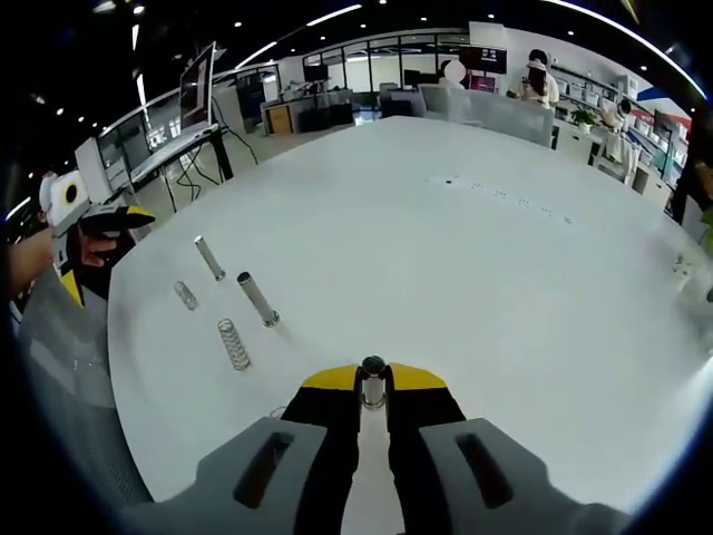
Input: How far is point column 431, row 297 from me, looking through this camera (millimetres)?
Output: 203
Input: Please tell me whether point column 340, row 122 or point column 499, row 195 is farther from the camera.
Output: point column 340, row 122
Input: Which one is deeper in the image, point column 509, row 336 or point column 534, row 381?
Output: point column 509, row 336
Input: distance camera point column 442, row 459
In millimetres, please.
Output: 41
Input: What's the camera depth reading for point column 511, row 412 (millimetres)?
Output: 118
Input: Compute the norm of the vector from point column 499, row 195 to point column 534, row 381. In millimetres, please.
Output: 299
